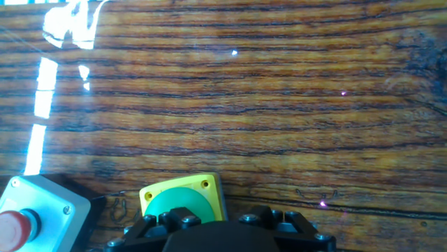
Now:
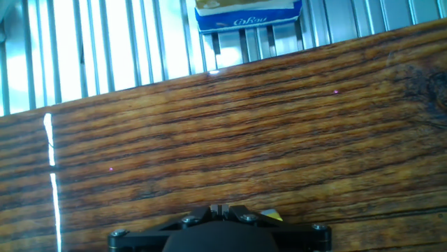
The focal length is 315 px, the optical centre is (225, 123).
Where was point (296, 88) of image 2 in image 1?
[275, 35]
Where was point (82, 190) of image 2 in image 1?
[2, 108]
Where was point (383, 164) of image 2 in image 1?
[363, 145]
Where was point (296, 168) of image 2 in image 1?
[255, 130]
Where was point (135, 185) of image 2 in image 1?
[62, 113]
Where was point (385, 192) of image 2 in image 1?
[358, 179]
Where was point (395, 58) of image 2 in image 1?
[404, 20]
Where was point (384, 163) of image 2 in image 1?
[364, 144]
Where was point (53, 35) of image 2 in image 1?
out of view
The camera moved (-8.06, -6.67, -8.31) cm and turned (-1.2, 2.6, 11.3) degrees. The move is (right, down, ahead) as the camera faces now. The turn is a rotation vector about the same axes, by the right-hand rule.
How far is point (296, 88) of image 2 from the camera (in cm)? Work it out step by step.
In image 1: (275, 35)
Lens distortion: small
Without the rotation = (275, 35) rotated by (1.2, -2.6, -11.3) degrees = (242, 22)
Shift in y = 22 - 88 = -66 px
Pixels from centre = 22 - 123 = -101 px
Depth = (focal length · move down - pixels from centre · move ahead) / shift = (315 · (-6.67) - (-101) · (-8.31)) / (-66) = (-2101.05 - 839.31) / (-66) = -2940.36 / (-66) = 44.6 cm
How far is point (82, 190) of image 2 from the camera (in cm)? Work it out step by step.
In image 1: (2, 108)
Lens distortion: small
Without the rotation = (2, 108) rotated by (1.2, -2.6, -11.3) degrees = (-19, 148)
Shift in x = -19 - 82 = -101 px
Pixels from centre = -19 - 225 = -244 px
Depth = (focal length · move right - pixels from centre · move ahead) / shift = (315 · (-8.06) - (-244) · (-8.31)) / (-101) = (-2538.9 - 2027.64) / (-101) = -4566.54 / (-101) = 45.2 cm
